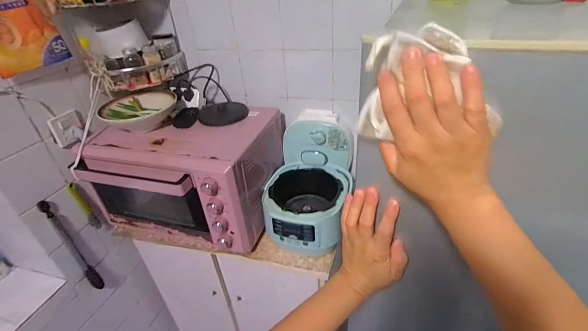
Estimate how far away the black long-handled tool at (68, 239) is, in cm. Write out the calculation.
Edges: (40, 200), (102, 289)
Physical size across the view ≈ 33.3 cm
Size in pixels = √((102 − 40)² + (289 − 200)²) = 108 px
Focal length ≈ 310 px
Distance = focal length × physical size ÷ size in pixels = 310 × 33.3 ÷ 108 = 95.6 cm
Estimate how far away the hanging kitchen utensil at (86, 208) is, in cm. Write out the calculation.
Edges: (68, 182), (99, 228)
Physical size across the view ≈ 16.8 cm
Size in pixels = √((99 − 68)² + (228 − 182)²) = 55 px
Distance = focal length × physical size ÷ size in pixels = 310 × 16.8 ÷ 55 = 94.7 cm
